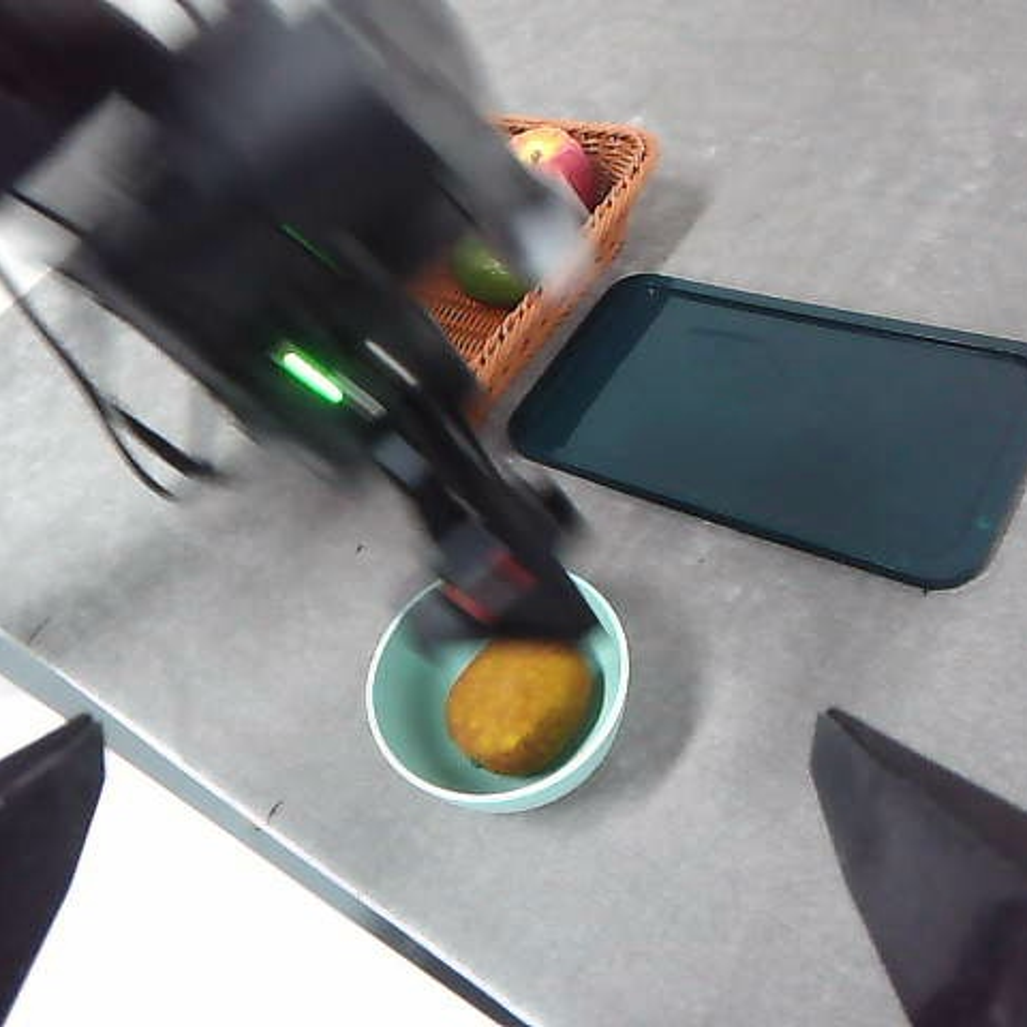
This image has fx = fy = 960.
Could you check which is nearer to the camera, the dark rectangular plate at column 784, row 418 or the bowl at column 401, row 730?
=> Should be the bowl.
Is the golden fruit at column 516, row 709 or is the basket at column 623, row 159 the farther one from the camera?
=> Probably the basket.
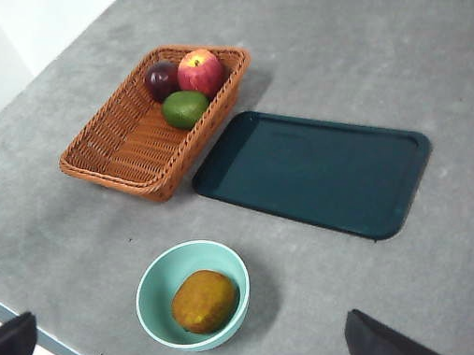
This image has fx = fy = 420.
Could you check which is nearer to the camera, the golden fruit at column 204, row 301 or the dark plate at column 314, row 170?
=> Should be the golden fruit.
